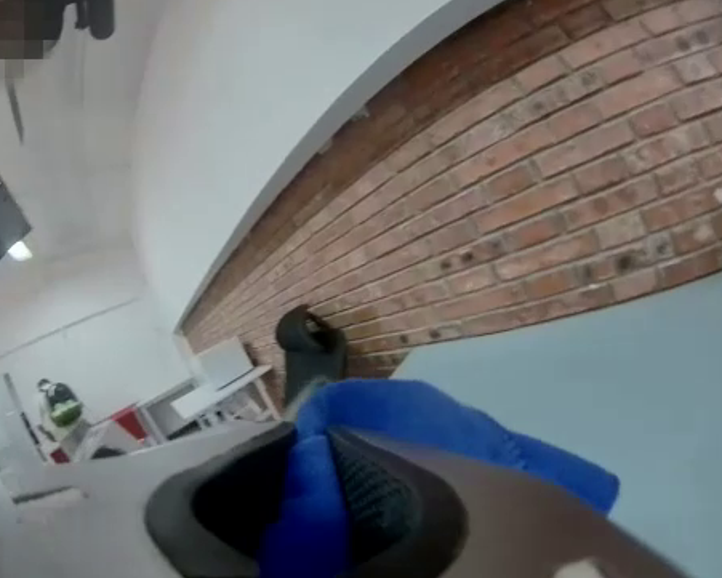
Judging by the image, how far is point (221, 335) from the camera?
1797 mm

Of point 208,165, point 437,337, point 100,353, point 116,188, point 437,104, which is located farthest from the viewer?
point 100,353

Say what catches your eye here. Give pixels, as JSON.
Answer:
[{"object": "cloth", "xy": [439, 423]}]

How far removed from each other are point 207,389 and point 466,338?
65.98 inches

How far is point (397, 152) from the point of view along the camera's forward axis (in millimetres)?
602

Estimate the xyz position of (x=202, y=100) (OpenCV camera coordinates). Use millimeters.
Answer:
(-603, -798, 718)

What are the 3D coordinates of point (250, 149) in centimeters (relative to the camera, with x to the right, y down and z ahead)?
(-34.3, -46.6, 68.1)

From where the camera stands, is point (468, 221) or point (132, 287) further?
point (132, 287)

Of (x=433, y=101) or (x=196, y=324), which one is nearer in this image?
(x=433, y=101)

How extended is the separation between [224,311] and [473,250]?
5.326ft

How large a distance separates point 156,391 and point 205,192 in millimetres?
3264

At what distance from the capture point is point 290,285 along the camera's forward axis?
1030 mm

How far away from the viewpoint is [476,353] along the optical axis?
0.57 m

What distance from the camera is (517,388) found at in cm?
38.9

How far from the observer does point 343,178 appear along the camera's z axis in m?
0.71

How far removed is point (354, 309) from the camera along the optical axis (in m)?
0.86

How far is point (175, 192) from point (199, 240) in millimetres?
383

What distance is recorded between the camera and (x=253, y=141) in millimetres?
660
